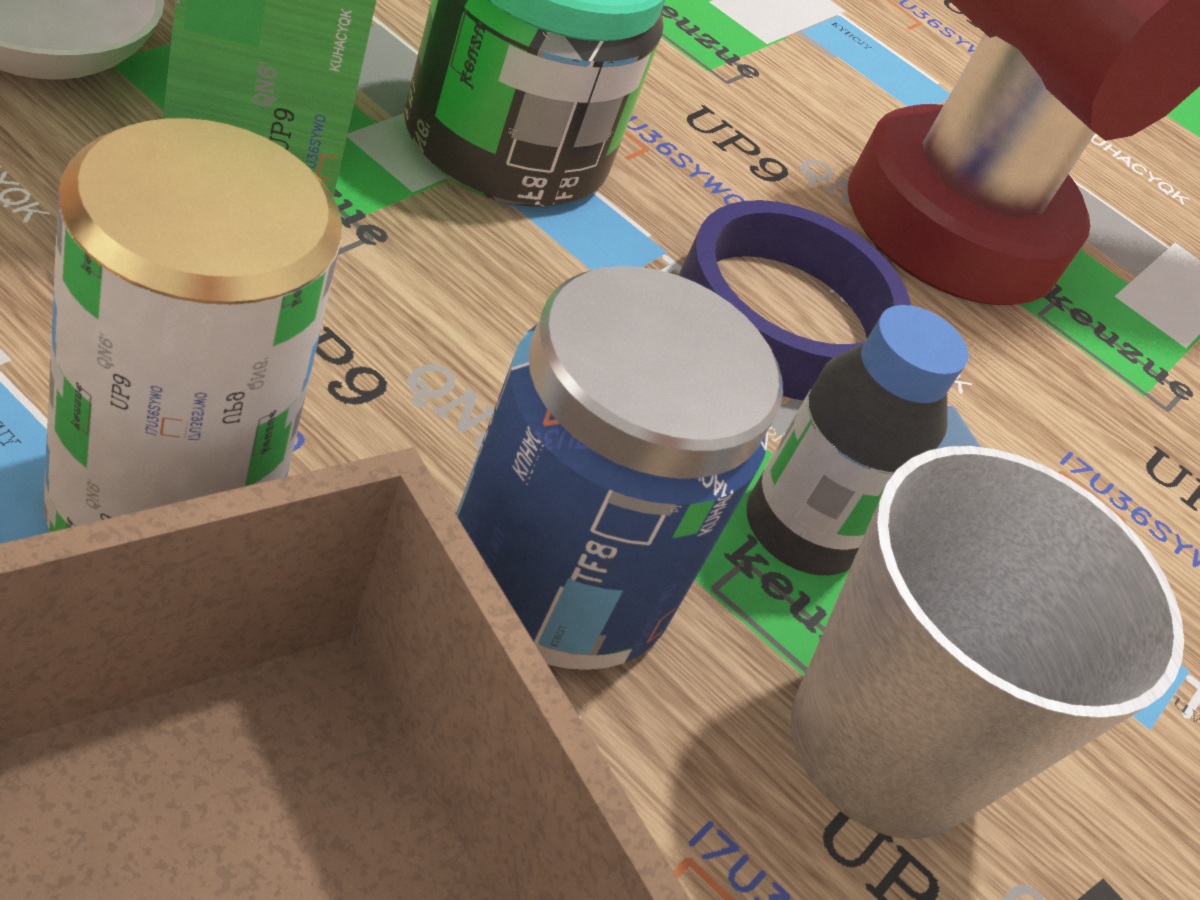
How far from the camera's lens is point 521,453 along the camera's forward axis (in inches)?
15.13

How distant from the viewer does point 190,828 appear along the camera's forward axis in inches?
14.28

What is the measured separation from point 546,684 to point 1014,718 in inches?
4.77

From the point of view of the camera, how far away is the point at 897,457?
1.478ft

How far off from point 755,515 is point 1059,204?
25.1cm

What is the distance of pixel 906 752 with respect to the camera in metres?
0.394

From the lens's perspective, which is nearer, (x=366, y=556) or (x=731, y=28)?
(x=366, y=556)

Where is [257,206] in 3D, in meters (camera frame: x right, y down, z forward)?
(-0.082, -0.059, 0.346)

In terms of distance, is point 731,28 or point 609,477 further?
point 731,28

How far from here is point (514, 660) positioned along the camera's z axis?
13.31 inches

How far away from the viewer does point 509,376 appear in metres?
0.391

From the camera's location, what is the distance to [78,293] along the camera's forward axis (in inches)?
13.20

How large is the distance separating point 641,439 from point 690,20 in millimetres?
426

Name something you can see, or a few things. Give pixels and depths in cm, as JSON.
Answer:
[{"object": "jar", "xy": [618, 458], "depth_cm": 36.8}, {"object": "can", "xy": [181, 316], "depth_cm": 32.8}]

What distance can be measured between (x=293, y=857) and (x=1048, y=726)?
0.194 m

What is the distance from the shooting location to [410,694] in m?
0.389

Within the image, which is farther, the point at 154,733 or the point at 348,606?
the point at 348,606

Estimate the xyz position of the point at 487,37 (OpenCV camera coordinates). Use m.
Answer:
(-0.041, -0.151, 0.527)
